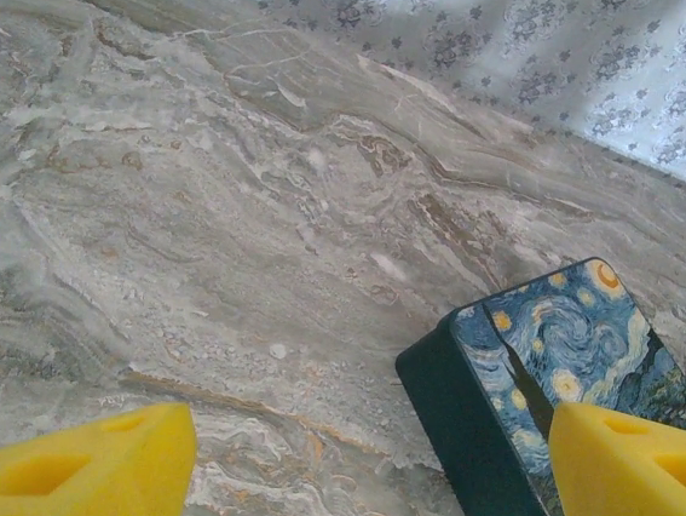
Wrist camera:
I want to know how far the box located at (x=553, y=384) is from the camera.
Looks like 10.9 inches.

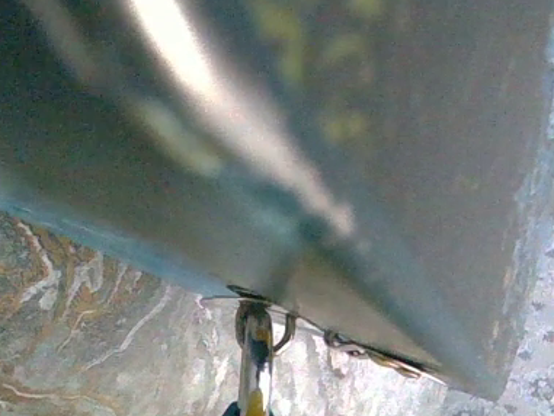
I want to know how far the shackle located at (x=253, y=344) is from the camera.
Looks like 3.5 inches.

